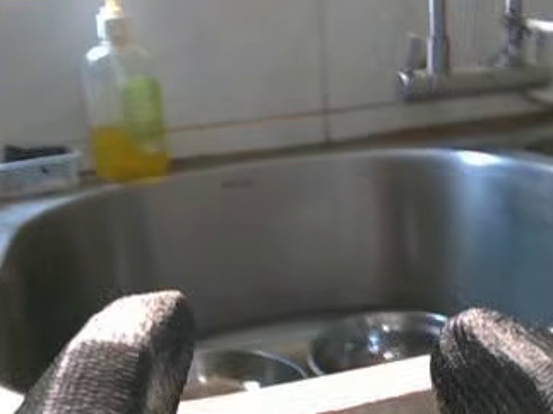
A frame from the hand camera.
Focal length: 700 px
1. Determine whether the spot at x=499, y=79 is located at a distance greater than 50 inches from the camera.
No
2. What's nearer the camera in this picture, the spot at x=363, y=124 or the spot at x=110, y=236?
The spot at x=110, y=236
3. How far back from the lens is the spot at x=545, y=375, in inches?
3.0 inches
